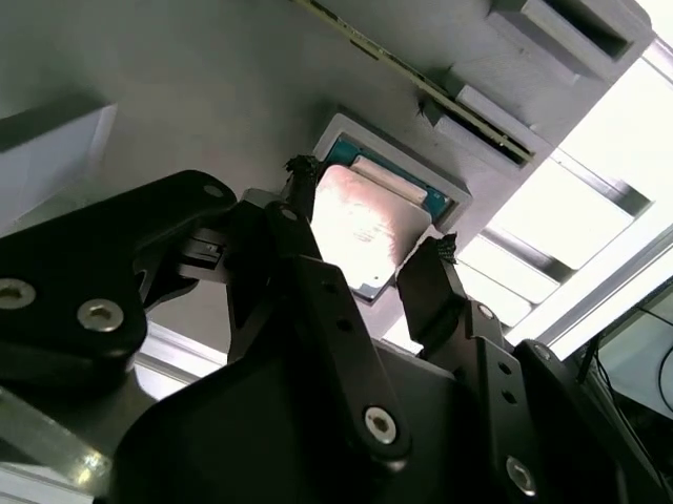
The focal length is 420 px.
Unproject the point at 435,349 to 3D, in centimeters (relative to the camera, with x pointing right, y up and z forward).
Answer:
(2.8, -2.7, 11.6)

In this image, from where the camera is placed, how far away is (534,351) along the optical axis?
4.24 inches

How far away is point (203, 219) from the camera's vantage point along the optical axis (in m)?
0.098

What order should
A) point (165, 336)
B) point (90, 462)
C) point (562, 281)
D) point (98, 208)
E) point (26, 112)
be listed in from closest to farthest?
point (90, 462) → point (98, 208) → point (26, 112) → point (562, 281) → point (165, 336)

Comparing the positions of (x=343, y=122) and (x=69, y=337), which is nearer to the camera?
(x=69, y=337)

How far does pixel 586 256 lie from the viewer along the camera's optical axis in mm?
181

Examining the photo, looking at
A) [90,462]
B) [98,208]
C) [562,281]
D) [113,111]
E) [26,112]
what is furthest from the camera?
[562,281]

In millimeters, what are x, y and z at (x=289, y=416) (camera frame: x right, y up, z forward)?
(-7, -27, 67)

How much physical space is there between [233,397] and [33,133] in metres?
0.102

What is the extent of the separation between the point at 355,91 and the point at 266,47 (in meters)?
0.033

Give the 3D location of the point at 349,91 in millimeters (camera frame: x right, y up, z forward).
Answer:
(5, 54, 142)

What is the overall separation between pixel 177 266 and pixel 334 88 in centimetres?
8.1

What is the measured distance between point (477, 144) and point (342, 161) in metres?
0.043

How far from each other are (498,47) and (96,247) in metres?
0.129

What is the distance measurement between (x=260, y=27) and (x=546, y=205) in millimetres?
127

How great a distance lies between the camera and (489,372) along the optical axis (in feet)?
0.287

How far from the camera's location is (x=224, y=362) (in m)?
0.225

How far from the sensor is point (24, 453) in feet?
0.191

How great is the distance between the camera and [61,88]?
14.5cm

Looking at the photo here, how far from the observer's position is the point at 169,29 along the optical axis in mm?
134

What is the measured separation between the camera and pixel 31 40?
0.137 metres

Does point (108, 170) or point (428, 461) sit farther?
point (108, 170)

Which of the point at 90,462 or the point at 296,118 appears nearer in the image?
the point at 90,462
